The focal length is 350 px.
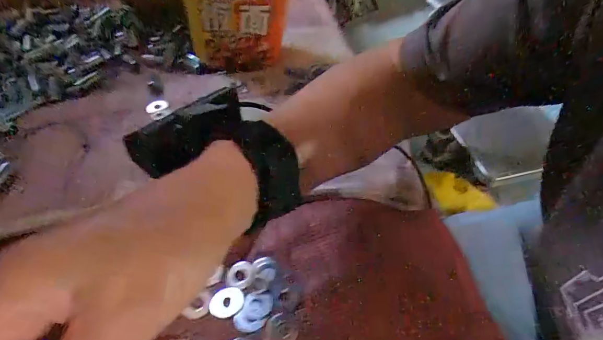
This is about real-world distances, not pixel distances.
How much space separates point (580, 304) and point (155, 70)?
0.49 m

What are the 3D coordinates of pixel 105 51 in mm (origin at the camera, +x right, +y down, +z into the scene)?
(-276, -167, 491)

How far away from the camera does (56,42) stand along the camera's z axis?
471 millimetres

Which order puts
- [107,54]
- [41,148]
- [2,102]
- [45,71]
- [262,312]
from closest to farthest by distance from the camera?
1. [262,312]
2. [41,148]
3. [2,102]
4. [45,71]
5. [107,54]

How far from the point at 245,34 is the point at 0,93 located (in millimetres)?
291

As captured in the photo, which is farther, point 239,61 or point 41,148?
point 239,61

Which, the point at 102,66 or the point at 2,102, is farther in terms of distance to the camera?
the point at 102,66

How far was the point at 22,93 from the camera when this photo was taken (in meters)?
0.42

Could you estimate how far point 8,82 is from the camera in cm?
41.8

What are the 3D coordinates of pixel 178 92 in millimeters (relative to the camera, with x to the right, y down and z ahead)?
(-147, -92, 418)

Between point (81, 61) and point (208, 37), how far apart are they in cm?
19.3

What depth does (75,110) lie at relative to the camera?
40.4cm

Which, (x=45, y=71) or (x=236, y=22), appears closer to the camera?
(x=236, y=22)

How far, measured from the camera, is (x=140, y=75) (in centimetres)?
44.8

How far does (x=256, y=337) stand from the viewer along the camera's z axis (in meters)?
0.24

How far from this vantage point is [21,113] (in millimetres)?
397

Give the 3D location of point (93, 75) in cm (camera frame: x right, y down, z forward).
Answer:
(-27.4, -12.4, 45.8)

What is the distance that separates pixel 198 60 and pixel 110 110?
0.13 m

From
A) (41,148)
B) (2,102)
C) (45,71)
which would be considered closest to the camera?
(41,148)

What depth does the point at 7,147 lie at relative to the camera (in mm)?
348

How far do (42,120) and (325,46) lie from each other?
0.36m

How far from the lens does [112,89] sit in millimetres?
433

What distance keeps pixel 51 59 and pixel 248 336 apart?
43.5 centimetres
